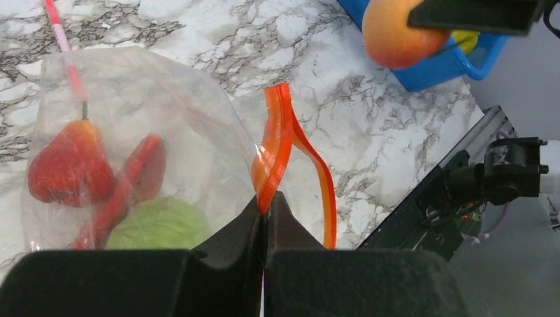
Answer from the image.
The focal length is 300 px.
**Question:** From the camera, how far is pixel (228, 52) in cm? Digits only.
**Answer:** 41.3

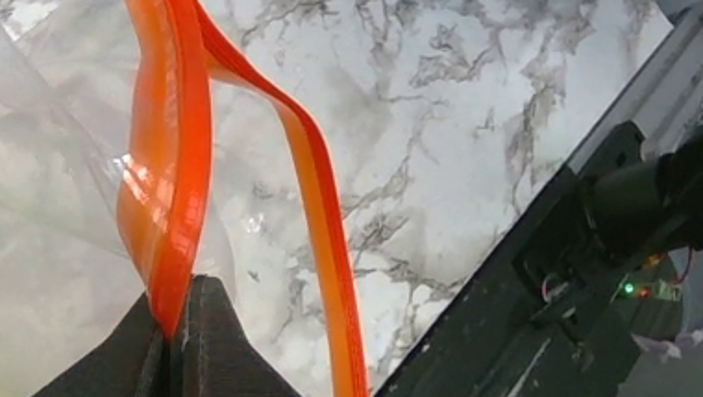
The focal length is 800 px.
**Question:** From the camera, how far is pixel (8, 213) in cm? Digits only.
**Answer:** 33.3

